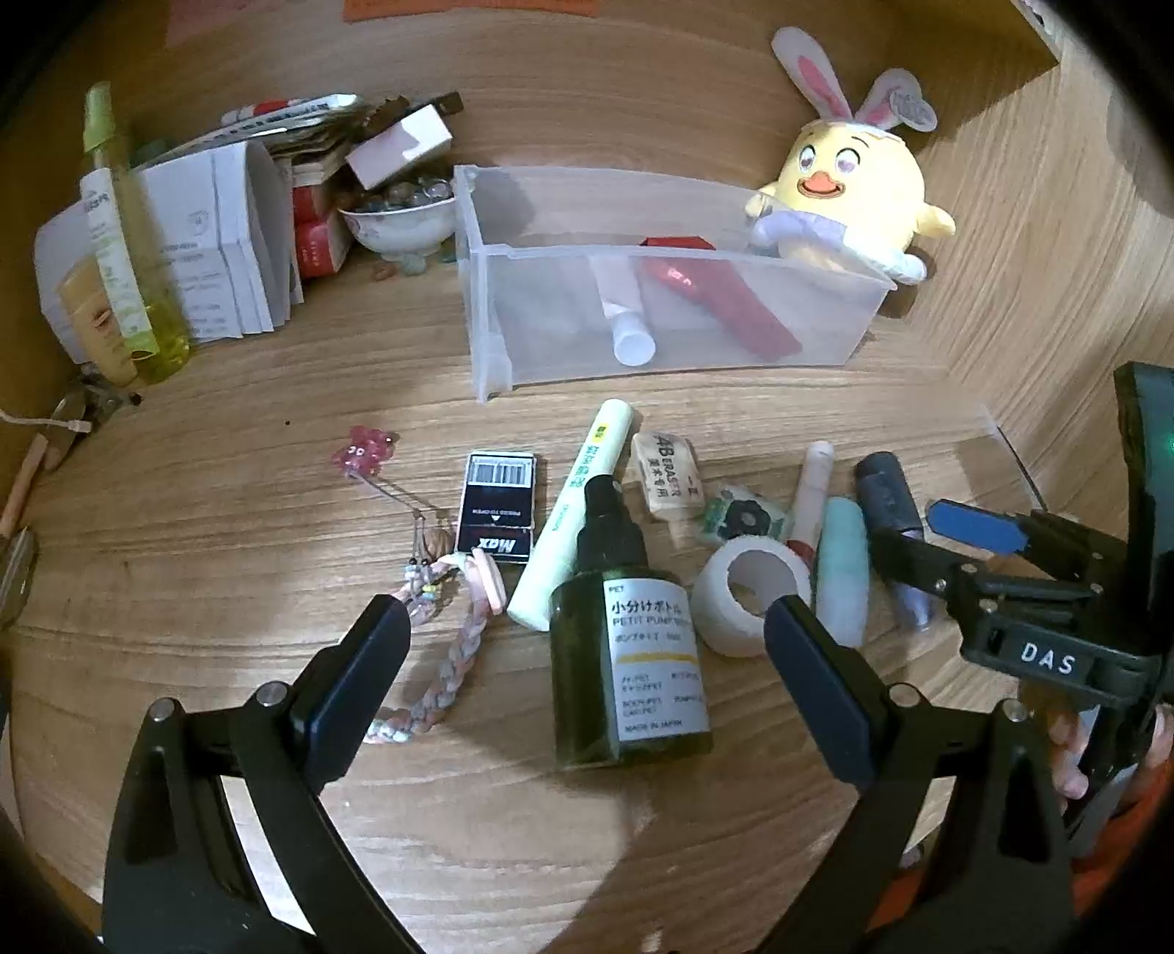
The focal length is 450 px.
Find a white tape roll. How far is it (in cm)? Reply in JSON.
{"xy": [760, 564], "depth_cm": 15.0}
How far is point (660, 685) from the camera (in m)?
0.098
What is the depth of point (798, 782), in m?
0.113
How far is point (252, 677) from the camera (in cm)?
11.4
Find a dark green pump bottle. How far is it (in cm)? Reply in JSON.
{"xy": [629, 697], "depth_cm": 9.5}
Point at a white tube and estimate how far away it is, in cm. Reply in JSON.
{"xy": [552, 561], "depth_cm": 14.5}
